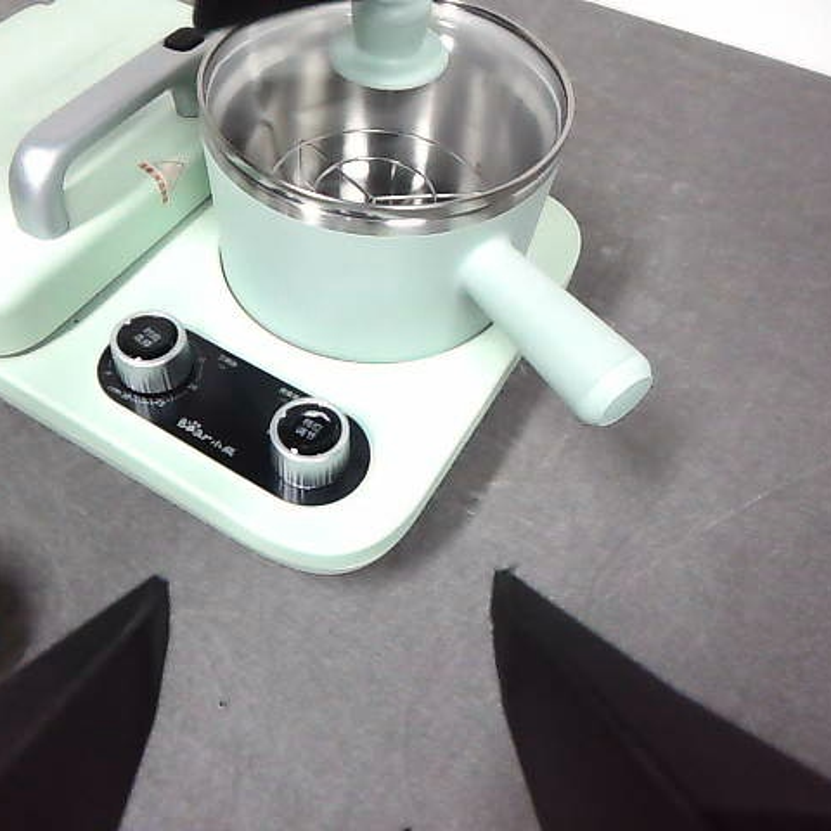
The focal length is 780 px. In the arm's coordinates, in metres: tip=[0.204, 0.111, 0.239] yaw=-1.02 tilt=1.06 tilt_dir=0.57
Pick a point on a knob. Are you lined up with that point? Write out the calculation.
Knob: at (309, 428)
Going straight down, the gripper lands: below the picture
Gap right in the picture ≈ -0.012 m
Gap up in the picture ≈ 0.142 m
Picture right, in the arm's axes = (cos(yaw), sin(yaw)) = (cos(-1.02), sin(-1.02)) = (0.523, -0.852)
Picture up, in the arm's axes = (-sin(yaw), cos(yaw)) = (0.852, 0.523)
Move = gap right × picture right + gap up × picture up = -0.012 × (0.523, -0.852) + 0.142 × (0.852, 0.523) = (0.115, 0.084) m
Goal = tip + move = (0.204, 0.111) + (0.115, 0.084) = (0.319, 0.195) m
Length of the move = √(0.115² + 0.084²) = 0.142 m
Lined up (within 0.02 m)? 0.142 ≥ 0.02, so no
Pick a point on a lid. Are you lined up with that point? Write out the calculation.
Lid: at (440, 182)
Going straight down, the gripper lands: below the picture
Gap right in the picture ≈ 0.052 m
Gap up in the picture ≈ 0.279 m
Picture right, in the arm's axes = (cos(yaw), sin(yaw)) = (cos(-1.02), sin(-1.02)) = (0.523, -0.852)
Picture up, in the arm's axes = (-sin(yaw), cos(yaw)) = (0.852, 0.523)
Move = gap right × picture right + gap up × picture up = 0.052 × (0.523, -0.852) + 0.279 × (0.852, 0.523) = (0.265, 0.102) m
Goal = tip + move = (0.204, 0.111) + (0.265, 0.102) = (0.469, 0.213) m
Length of the move = √(0.265² + 0.102²) = 0.284 m
Lined up (within 0.02 m)? 0.284 ≥ 0.02, so no
